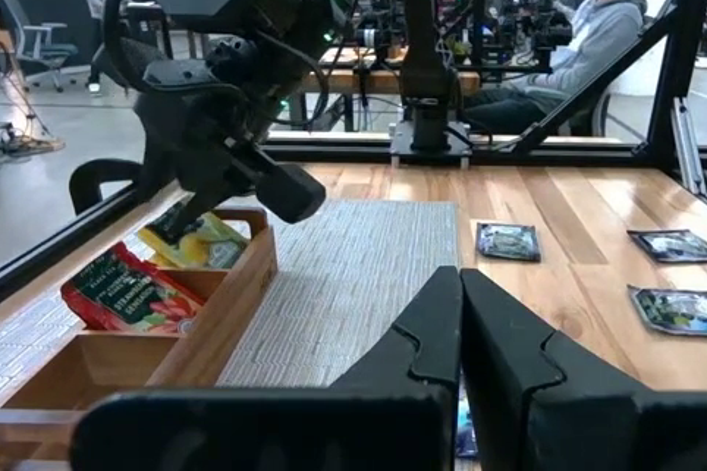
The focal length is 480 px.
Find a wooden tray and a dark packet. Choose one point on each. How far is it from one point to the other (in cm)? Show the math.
Wooden tray: at (11, 436), depth ≈ 21.5 cm
Dark packet: at (505, 241), depth ≈ 51.2 cm
Gap across the image ≈ 28.6 cm
Depth gap = 51.2 − 21.5 = 29.7 cm
Total distance = √(gap across the image² + depth gap²) = √(28.6² + 29.7²) = 41.2 cm
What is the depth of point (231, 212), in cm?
42.6
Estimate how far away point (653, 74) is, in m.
0.84
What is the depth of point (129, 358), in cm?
29.1
